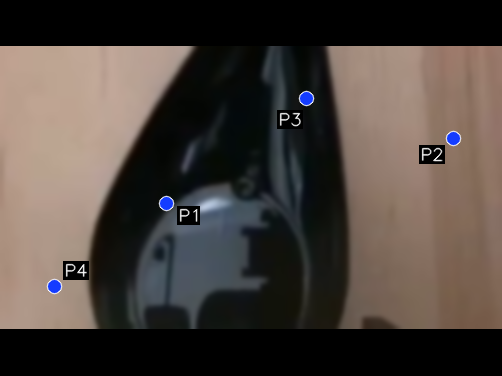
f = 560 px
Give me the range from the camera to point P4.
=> About 12.4 cm
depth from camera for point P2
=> About 11.7 cm
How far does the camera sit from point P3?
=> About 9.7 cm
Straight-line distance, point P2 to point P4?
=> About 9.2 cm
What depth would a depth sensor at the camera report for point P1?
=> About 9.9 cm
